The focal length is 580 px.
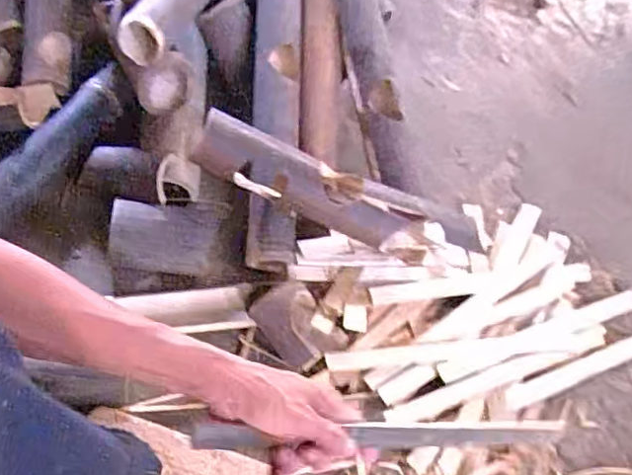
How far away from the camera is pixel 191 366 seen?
417 mm

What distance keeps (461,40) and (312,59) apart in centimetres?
34.6

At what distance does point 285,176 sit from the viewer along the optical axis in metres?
0.757

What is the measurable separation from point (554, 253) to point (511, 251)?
5.7 centimetres

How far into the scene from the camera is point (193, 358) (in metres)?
0.416

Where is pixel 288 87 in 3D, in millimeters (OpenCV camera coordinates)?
(-50, -202, 856)

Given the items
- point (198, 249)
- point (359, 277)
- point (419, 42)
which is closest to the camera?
point (198, 249)

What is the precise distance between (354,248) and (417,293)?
0.099 metres

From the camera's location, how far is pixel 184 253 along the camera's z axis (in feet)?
2.313

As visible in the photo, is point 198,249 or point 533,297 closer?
point 198,249

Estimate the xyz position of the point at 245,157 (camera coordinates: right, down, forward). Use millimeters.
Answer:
(-95, -96, 742)

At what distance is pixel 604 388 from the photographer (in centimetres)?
83.5

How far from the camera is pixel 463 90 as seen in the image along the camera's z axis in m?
1.071

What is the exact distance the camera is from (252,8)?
2.893ft

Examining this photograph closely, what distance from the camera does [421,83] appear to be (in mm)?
1043

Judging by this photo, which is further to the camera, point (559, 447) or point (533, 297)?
point (533, 297)

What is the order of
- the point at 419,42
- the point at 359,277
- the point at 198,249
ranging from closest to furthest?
the point at 198,249
the point at 359,277
the point at 419,42

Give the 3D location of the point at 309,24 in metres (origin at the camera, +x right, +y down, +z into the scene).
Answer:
(-0.023, -0.291, 0.883)

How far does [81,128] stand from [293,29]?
1.068 feet

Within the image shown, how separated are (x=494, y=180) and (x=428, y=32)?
29.5 cm

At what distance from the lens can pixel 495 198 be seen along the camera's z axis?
3.295 feet

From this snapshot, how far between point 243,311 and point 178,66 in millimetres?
321
